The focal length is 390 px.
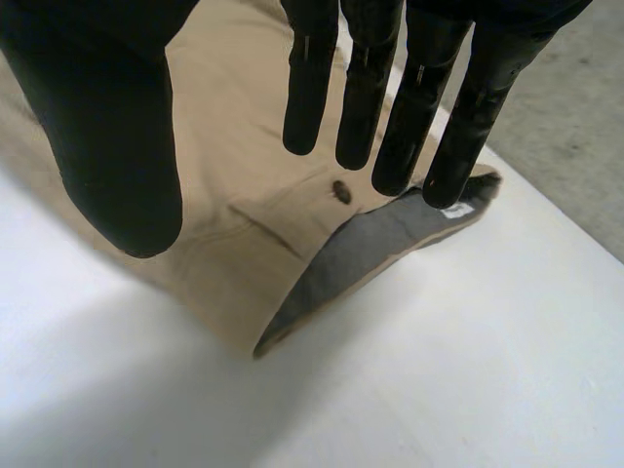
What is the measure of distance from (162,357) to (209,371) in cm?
3.3

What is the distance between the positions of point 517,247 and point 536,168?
19.4 cm

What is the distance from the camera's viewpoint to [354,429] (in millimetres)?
274

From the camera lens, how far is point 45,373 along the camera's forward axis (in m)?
0.230

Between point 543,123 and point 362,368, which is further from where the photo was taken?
point 543,123

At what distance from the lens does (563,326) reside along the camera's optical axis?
420 mm

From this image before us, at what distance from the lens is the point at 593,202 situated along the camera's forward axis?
1.826 feet

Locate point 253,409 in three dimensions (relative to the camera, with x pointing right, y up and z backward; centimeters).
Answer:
(-3.7, -12.1, -25.9)

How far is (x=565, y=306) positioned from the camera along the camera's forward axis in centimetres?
44.1

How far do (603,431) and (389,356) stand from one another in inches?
8.85

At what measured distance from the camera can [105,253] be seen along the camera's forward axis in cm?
28.6

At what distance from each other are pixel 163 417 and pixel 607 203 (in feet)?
2.047

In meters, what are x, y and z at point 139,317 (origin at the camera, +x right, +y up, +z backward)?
(-0.118, -0.061, -0.268)

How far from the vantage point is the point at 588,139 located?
0.546 m

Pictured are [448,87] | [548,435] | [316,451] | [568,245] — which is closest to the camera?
[316,451]

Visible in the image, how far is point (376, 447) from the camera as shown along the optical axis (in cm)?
27.3

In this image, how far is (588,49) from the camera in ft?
1.721

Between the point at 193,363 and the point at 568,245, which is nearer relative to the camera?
the point at 193,363

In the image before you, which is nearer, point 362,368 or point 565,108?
point 362,368

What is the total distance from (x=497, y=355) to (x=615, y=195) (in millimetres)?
353

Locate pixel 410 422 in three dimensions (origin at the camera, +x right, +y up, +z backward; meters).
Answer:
(0.078, -0.147, -0.292)

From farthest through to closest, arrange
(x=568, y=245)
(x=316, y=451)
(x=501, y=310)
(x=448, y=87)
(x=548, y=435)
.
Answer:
1. (x=448, y=87)
2. (x=568, y=245)
3. (x=501, y=310)
4. (x=548, y=435)
5. (x=316, y=451)

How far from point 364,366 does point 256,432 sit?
0.098 metres
